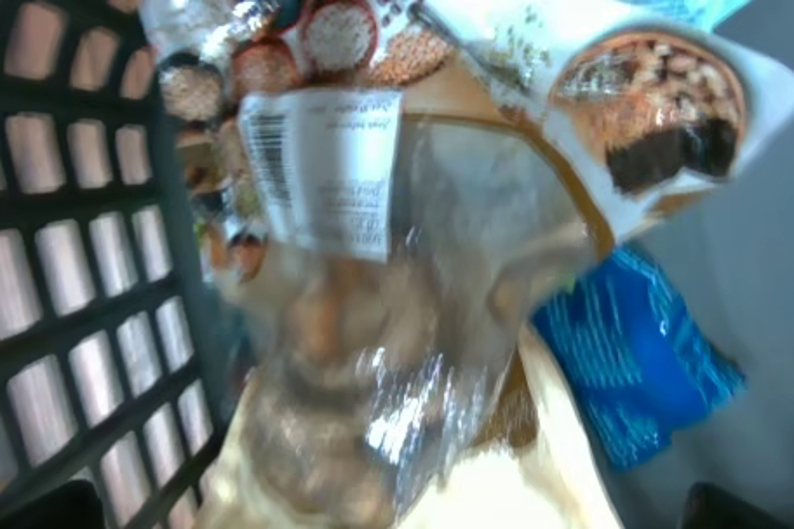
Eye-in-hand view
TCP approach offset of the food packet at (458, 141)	6.1 cm
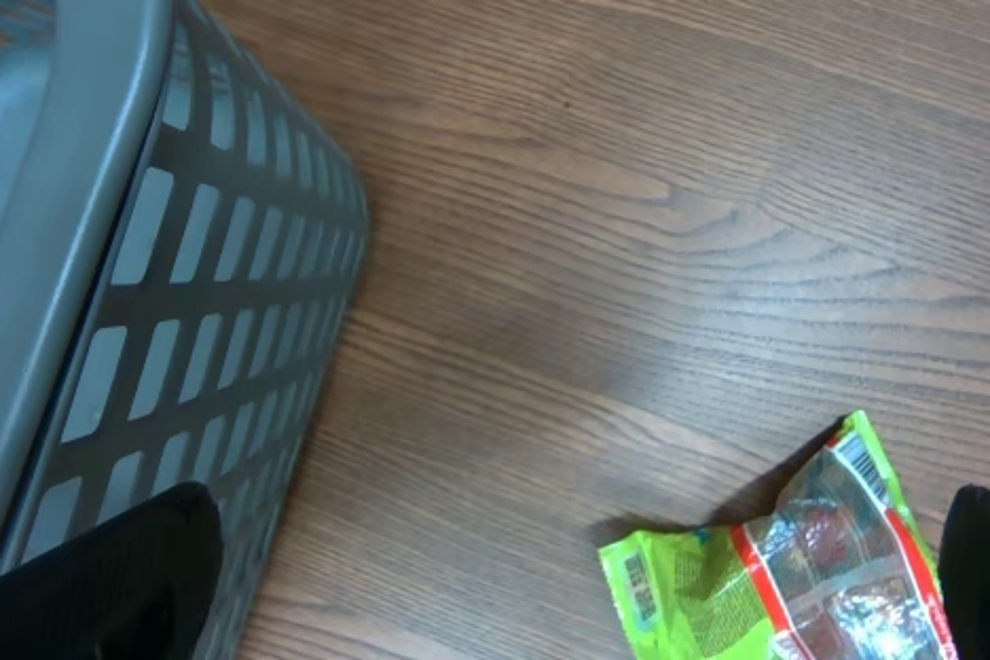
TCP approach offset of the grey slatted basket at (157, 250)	7.4 cm
